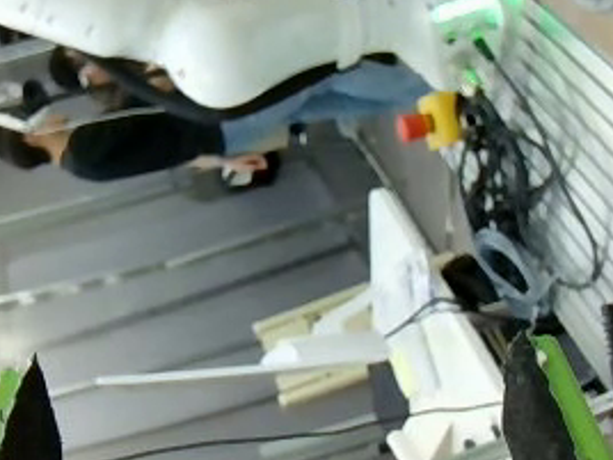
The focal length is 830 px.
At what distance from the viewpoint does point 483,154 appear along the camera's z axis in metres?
1.074

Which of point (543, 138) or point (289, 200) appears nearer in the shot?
point (543, 138)

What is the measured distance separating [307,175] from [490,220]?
3.807 meters

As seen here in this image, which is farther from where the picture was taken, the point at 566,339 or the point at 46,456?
the point at 566,339

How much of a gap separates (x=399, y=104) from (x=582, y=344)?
208.0cm

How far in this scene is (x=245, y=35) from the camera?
2.837 ft

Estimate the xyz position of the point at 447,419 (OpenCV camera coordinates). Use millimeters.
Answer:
(202, 273, 1171)

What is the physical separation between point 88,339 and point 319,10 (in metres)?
3.354

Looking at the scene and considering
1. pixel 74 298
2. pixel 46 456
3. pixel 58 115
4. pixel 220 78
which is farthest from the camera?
pixel 74 298

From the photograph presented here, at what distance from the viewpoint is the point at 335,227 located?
4549 mm

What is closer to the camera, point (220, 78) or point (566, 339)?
point (220, 78)

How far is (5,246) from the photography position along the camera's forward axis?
14.506 feet

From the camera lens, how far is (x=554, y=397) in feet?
0.396

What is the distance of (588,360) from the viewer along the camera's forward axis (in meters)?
0.970

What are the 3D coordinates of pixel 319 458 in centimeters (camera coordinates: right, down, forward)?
(6.0, 97.2, 347.0)

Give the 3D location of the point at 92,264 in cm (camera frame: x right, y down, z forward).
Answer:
(-112.9, 19.2, 433.9)

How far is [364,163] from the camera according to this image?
4.745 m

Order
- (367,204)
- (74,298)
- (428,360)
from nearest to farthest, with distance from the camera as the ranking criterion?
(428,360) → (74,298) → (367,204)

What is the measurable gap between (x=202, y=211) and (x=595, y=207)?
12.718 ft

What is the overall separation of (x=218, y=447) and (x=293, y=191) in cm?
172.8

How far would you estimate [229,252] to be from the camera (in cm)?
441.5

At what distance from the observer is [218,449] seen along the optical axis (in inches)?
137.88

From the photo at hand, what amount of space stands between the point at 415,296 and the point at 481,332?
0.124 m
